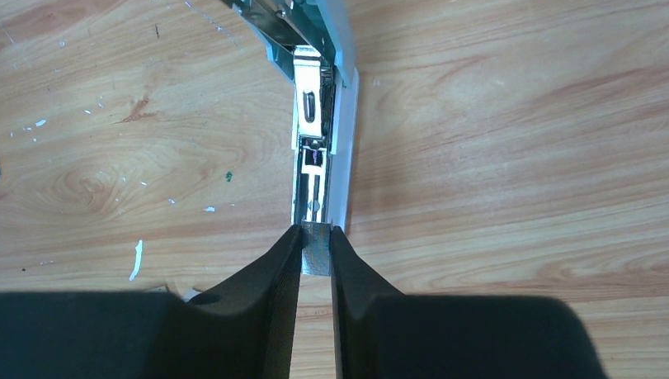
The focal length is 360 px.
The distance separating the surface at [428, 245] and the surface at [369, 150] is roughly 2.4 inches.
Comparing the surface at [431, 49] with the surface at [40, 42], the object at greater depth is the surface at [40, 42].
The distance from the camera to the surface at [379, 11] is 6.6 inches.
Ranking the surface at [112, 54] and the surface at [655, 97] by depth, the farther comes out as the surface at [112, 54].
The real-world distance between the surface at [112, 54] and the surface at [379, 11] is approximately 6.0 inches.
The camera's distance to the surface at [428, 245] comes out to 7.5 inches.
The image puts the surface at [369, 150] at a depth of 7.3 inches.
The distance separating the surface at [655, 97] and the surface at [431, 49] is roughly 3.8 inches.
